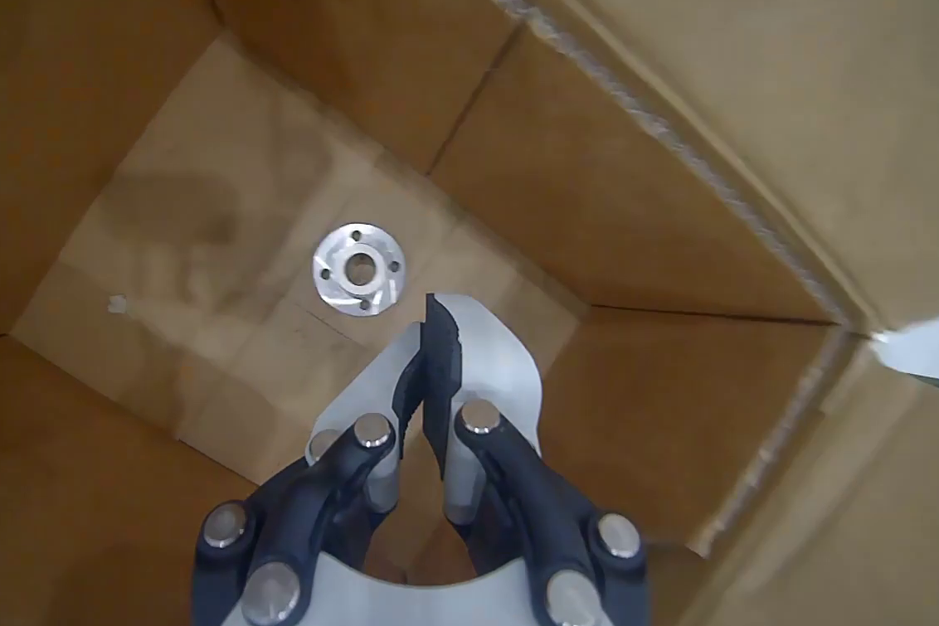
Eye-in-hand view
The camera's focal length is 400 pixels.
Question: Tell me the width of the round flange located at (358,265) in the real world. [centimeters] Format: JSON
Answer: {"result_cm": 5.5}

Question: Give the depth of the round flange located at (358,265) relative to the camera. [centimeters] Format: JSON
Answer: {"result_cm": 24.1}

